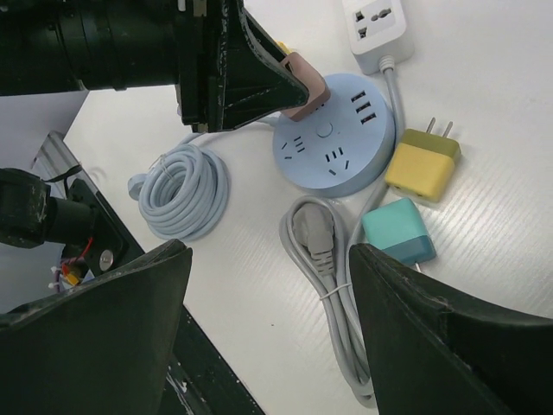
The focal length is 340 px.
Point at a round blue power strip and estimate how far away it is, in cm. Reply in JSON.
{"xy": [333, 153], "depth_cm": 28.6}
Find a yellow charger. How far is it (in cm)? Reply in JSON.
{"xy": [425, 159], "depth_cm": 24.6}
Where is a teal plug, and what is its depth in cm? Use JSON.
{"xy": [394, 226], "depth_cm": 24.6}
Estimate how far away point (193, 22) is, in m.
0.17
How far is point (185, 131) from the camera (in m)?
0.45
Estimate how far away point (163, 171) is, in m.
0.39
